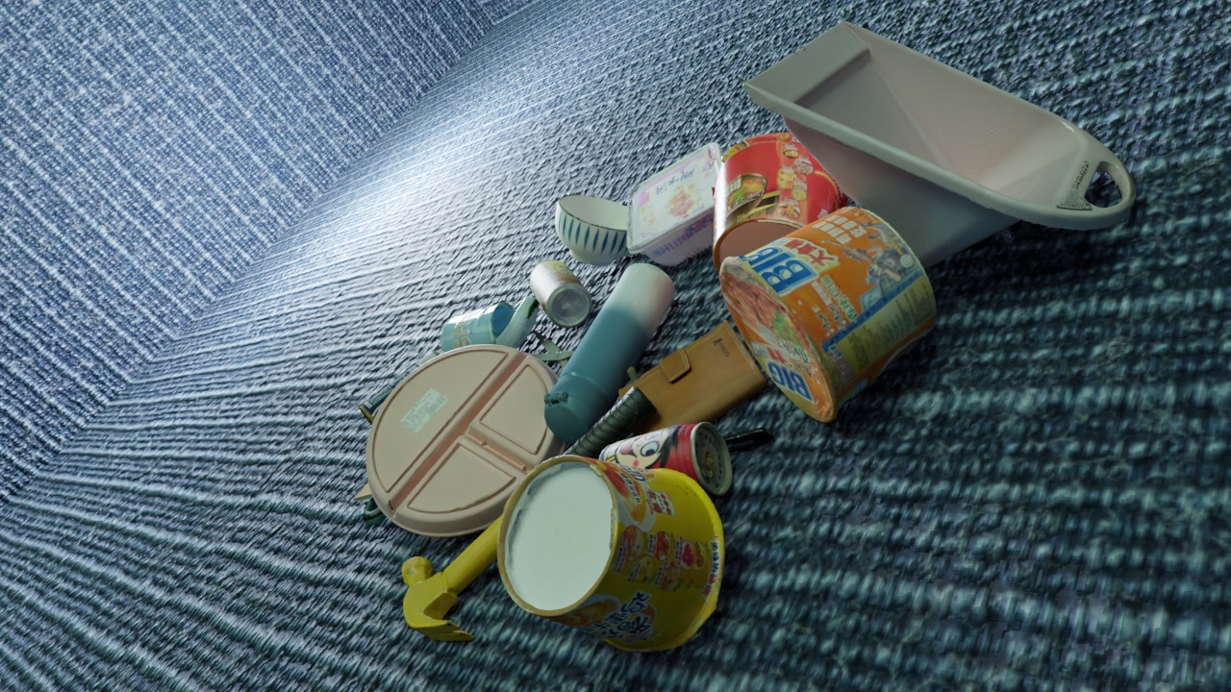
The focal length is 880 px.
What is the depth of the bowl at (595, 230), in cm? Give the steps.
Edge pixels: (555, 227), (627, 227)
True size across the line of sight ≈ 9.4 cm
Size in the image = 627 − 555 = 72 px
Distance = focal length × true size / size in the image = 880 × 9.4 / 72 = 114.9 cm
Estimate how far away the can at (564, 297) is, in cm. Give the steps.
Edge pixels: (536, 264), (583, 321)
True size across the line of sight ≈ 9.4 cm
Size in the image = √((583 − 536)² + (321 − 264)²) = 74 px
Distance = focal length × true size / size in the image = 880 × 9.4 / 74 = 111.8 cm
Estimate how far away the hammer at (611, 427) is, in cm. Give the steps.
Edge pixels: (637, 386), (432, 639)
True size across the line of sight ≈ 29.6 cm
Size in the image = √((637 − 432)² + (639 − 386)²) = 326 px
Distance = focal length × true size / size in the image = 880 × 29.6 / 326 = 79.9 cm
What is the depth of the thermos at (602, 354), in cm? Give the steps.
Edge pixels: (661, 269), (556, 435)
True size across the line of sight ≈ 20.5 cm
Size in the image = √((661 − 556)² + (435 − 269)²) = 196 px
Distance = focal length × true size / size in the image = 880 × 20.5 / 196 = 92.0 cm
